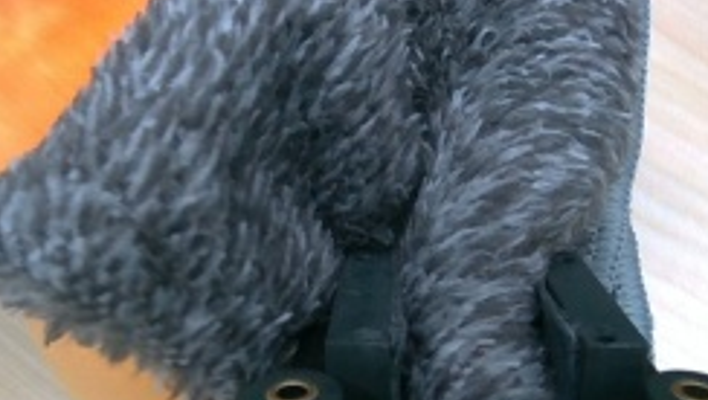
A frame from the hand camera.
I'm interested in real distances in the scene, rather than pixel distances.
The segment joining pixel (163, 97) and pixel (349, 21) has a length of 2.9 centimetres.
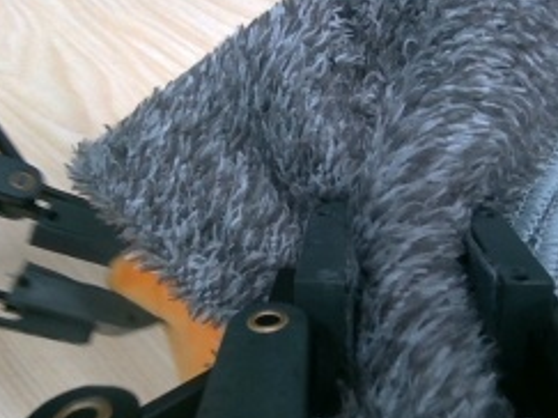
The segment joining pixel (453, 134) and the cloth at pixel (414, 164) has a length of 1.0 centimetres.
